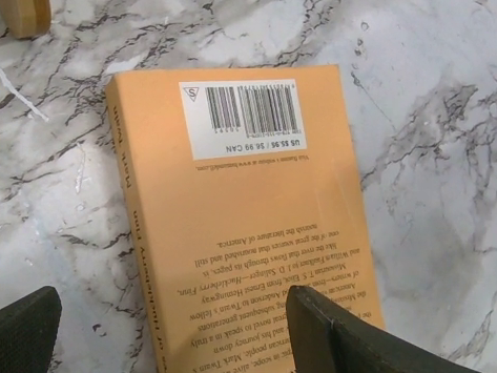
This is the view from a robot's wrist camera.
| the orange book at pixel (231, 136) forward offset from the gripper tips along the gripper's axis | 0.07 meters |
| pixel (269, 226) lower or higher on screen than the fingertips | higher |
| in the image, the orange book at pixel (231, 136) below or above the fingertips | above |
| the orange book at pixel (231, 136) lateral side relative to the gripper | right |
